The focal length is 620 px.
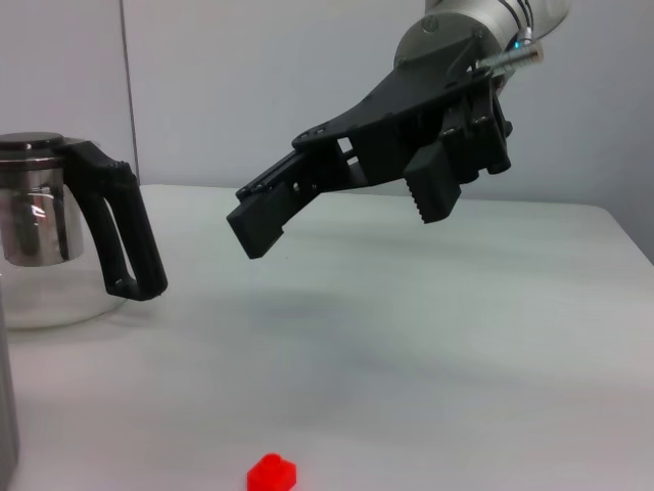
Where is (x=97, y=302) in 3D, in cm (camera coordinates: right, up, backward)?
(-16.1, -3.8, -45.3)

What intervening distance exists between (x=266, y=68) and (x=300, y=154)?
50.2cm

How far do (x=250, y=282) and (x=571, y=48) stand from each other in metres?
0.467

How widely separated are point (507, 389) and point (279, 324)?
15.7 cm

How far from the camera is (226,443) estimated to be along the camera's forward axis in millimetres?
304

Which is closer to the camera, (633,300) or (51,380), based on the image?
(51,380)

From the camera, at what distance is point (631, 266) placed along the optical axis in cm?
54.1

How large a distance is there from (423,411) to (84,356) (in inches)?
8.25

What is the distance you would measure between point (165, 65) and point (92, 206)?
17.49 inches

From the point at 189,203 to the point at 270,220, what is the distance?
0.481m

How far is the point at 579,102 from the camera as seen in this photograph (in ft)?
2.365

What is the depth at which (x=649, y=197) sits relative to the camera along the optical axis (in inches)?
28.97

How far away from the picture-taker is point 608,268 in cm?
53.5

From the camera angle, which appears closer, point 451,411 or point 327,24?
point 451,411

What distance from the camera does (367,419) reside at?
0.321m

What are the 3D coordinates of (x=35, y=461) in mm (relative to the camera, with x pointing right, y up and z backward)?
(-132, -98, -291)

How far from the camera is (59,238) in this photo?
0.429 m

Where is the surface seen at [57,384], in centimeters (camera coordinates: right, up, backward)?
(-14.9, -7.6, -35.6)

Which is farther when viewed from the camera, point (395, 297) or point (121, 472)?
point (395, 297)

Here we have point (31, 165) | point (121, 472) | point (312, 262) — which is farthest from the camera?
point (312, 262)

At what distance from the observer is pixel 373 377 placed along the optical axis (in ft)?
1.187

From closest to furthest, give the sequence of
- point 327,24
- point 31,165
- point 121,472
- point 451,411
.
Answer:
point 121,472 < point 451,411 < point 31,165 < point 327,24

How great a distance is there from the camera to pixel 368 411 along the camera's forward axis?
32.8cm
